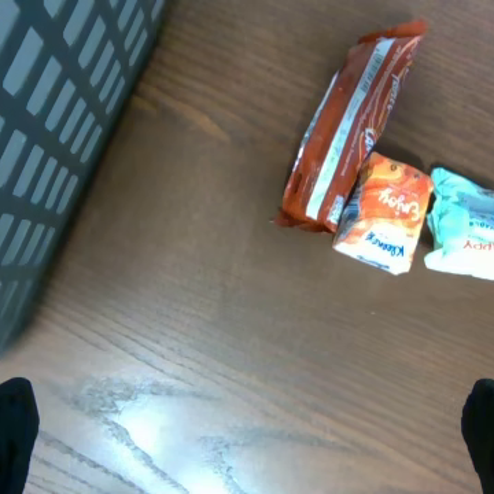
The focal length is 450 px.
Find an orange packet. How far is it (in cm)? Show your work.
Pixel: (386, 210)
Opposite edges: (368, 262), (404, 163)
Size in the image = sqrt((404 - 368)^2 + (262 - 163)^2) = 105 px
Physical size ≈ 7.4 cm
Depth = focal length * physical size / size in the image = 450 * 7.4 / 105 = 31.7 cm
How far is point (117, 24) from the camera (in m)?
0.24
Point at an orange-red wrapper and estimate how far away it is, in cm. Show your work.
Pixel: (346, 125)
Opposite edges: (299, 226), (393, 27)
Size in the image = sqrt((393 - 299)^2 + (226 - 27)^2) = 220 px
Physical size ≈ 16.1 cm
Depth = focal length * physical size / size in the image = 450 * 16.1 / 220 = 32.9 cm
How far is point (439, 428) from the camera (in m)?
0.33
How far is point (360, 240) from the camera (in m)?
0.31
